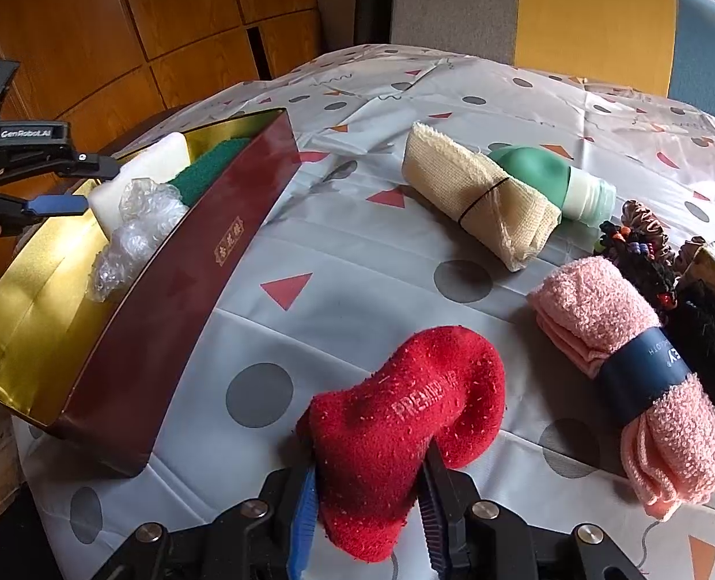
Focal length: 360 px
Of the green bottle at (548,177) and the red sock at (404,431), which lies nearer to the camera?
The red sock.
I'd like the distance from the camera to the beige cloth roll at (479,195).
19.1 cm.
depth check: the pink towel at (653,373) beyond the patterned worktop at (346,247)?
Nope.
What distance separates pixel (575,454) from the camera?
11.2 cm.
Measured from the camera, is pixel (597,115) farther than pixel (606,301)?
Yep.
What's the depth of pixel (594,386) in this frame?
12.0 cm.
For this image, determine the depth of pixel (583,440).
11.5 cm.
